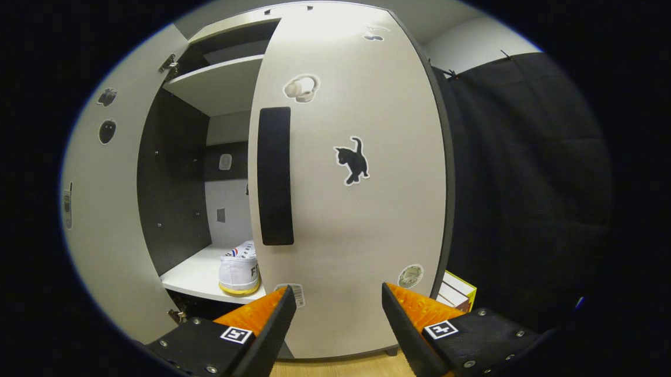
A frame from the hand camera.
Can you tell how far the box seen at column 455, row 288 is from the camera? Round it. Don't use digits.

twenty-eight centimetres

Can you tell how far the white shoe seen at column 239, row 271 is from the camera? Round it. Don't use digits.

twenty-one centimetres

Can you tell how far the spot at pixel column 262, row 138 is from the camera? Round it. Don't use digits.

fifteen centimetres

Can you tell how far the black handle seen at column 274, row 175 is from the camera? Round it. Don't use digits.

fifteen centimetres

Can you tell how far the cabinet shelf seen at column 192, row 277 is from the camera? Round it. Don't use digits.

twenty-four centimetres

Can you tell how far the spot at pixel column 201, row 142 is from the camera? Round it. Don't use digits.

forty-five centimetres

